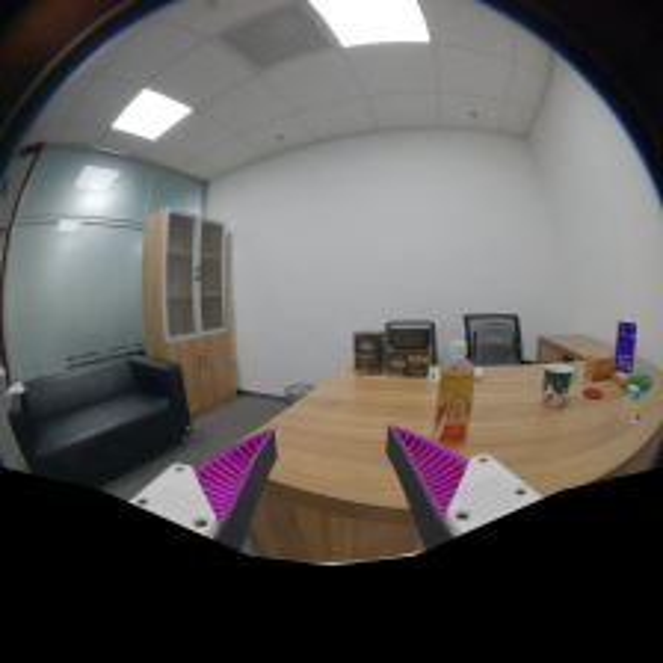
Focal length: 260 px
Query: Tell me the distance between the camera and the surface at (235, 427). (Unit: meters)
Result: 1.90
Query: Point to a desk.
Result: (356, 445)
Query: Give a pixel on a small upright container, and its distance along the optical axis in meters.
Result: (457, 392), 0.40 m
